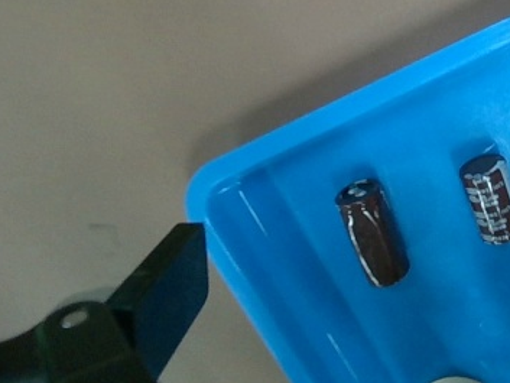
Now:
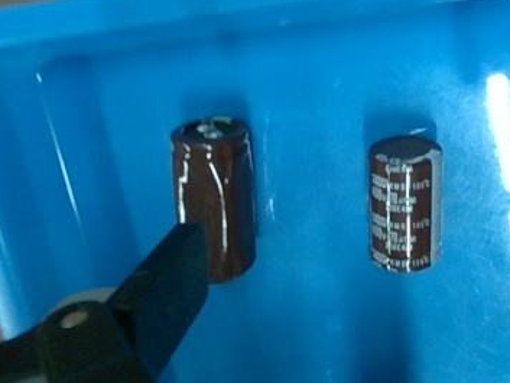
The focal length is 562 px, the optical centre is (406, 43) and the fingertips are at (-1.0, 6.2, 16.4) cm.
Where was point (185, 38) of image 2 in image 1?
[322, 140]
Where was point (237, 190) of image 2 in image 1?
[385, 223]
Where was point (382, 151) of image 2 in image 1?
[467, 171]
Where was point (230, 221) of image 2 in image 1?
[387, 243]
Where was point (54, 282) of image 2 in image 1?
[289, 313]
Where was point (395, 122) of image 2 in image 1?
[470, 149]
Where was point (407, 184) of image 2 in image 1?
[489, 188]
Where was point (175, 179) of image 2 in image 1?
[346, 228]
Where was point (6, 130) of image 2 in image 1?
[235, 231]
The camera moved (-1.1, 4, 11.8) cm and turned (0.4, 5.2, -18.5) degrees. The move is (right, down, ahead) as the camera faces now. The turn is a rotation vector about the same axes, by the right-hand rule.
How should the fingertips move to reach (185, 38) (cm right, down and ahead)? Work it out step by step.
Match in image 1: (322, 140)
Lens distortion: small
Without the rotation = (322, 140) rotated by (-0.4, -5.2, 18.5) degrees = (242, 105)
Disparity in y = 105 − 38 = 67 px
Pixels from centre = 105 − 43 = 62 px
Depth = (focal length × move down − pixels from centre × move ahead) / disparity = (562 × 4 − 62 × 11.8) / 67 = (2248 − 731.6) / 67 = 1516.4 / 67 = 22.6 cm
Right of the camera = (x − centre x) × depth / focal length = (185 − 406) × 22.6 / 562 = -8.9 cm
Down from the camera = (y − centre y) × depth / focal length = (38 − 43) × 22.6 / 562 = -0.2 cm
Offset = (right, down, depth) − fingertips = (-8.9, -0.2, 22.6) − (-1.0, 6.2, 16.4) = (-7.9, -6.4, 6.2) cm
Is that point where the fingertips would close? no
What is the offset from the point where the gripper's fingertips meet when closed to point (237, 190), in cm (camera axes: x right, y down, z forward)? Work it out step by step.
Match in image 1: (385, 223)
Lens distortion: small
Without the rotation = (385, 223) rotated by (-0.4, -5.2, 18.5) degrees = (277, 205)
Disparity in x = 277 − 237 = 40 px
Pixels from centre = 277 − 406 = -129 px
Depth = (focal length × move right − pixels from centre × move ahead) / disparity = (562 × (-1.1) − (-129) × 11.8) / 40 = (-618.2 − (-1522.2)) / 40 = 904 / 40 = 22.6 cm
Right of the camera = (x − centre x) × depth / focal length = (237 − 406) × 22.6 / 562 = -6.8 cm
Down from the camera = (y − centre y) × depth / focal length = (190 − 43) × 22.6 / 562 = 5.9 cm
Offset = (right, down, depth) − fingertips = (-6.8, 5.9, 22.6) − (-1.0, 6.2, 16.4) = (-5.8, -0.3, 6.2) cm
Is that point where the fingertips would close? no
